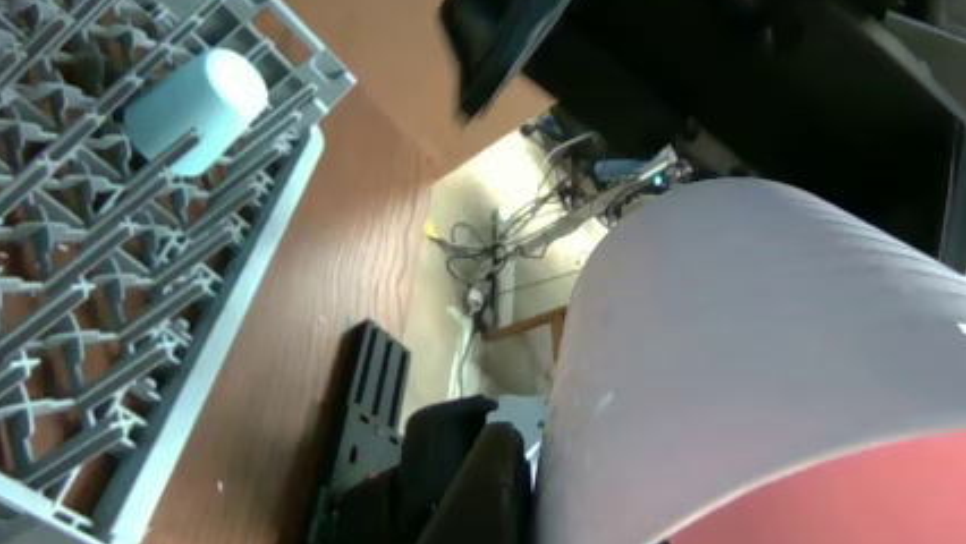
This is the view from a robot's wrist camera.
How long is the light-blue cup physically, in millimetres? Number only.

102

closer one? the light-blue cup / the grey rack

grey rack

